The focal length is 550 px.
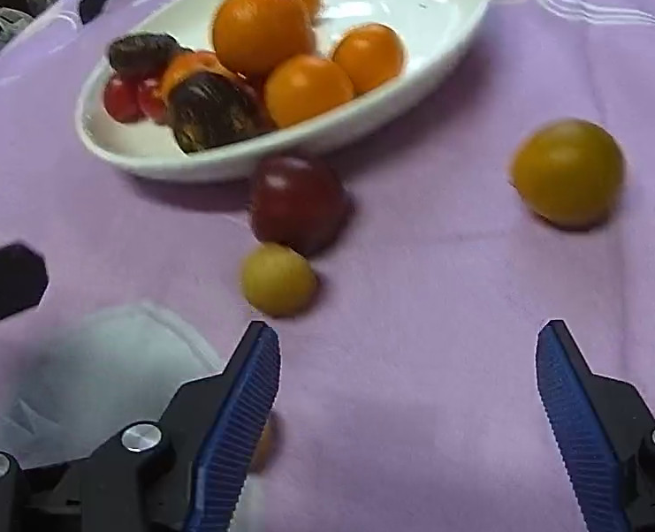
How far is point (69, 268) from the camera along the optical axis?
0.862 ft

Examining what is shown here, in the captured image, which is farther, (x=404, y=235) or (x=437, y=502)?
(x=404, y=235)

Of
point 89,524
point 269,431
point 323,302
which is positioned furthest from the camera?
point 323,302

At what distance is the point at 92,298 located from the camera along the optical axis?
0.243m

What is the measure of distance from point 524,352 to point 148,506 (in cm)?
12.8

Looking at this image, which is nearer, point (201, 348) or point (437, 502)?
point (437, 502)

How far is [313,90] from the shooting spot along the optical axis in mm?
219

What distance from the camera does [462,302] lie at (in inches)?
7.23

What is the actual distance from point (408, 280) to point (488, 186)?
52 millimetres

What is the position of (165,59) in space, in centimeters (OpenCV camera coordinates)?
(-9.4, -11.2, 28.1)

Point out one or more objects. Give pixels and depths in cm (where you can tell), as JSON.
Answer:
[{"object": "white oval plate", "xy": [452, 26]}, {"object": "orange-yellow fruit", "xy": [568, 171], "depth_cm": 16.7}, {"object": "dark red fruit", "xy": [299, 202], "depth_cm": 20.1}, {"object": "small yellow fruit", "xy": [279, 279], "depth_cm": 19.3}]

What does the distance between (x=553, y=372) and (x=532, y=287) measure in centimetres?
7.8

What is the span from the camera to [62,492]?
0.077 metres

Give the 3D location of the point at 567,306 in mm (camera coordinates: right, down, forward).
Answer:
(78, 15, 168)

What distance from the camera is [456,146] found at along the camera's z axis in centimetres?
22.9

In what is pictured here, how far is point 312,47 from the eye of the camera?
23.7cm

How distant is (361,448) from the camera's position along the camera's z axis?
0.536 ft

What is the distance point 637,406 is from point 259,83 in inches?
8.14
